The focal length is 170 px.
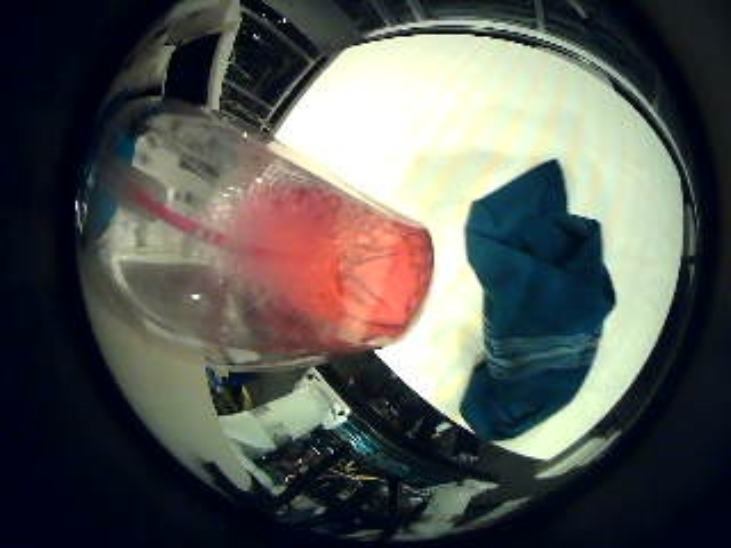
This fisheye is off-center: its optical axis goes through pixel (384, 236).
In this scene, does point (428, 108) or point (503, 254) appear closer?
point (503, 254)

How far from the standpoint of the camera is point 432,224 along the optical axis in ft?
1.052

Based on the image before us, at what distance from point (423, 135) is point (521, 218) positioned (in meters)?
0.283

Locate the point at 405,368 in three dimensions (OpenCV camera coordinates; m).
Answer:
(0.028, 0.280, 0.279)

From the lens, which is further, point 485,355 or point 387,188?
point 387,188

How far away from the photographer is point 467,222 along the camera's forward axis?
0.819ft

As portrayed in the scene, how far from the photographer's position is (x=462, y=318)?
0.847 ft

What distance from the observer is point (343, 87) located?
637mm

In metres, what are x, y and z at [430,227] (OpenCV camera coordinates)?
(0.075, 0.000, 0.322)

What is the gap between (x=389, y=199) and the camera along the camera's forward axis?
0.377 meters

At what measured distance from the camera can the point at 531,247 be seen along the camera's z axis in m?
0.202

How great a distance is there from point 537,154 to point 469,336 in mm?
359

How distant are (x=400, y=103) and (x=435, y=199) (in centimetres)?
33.7

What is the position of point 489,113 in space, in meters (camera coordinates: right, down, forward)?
(0.226, -0.261, 0.313)

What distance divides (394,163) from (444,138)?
0.130m

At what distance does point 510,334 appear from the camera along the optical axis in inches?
6.98

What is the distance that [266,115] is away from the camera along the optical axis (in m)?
1.895

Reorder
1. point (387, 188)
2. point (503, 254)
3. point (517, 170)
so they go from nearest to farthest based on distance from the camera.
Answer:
point (503, 254), point (517, 170), point (387, 188)

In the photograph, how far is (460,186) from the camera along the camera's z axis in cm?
31.2

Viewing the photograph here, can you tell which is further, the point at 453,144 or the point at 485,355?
the point at 453,144

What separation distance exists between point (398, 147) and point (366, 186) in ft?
0.409

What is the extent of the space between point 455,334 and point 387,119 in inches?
21.47

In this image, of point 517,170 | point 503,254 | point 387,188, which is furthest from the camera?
point 387,188
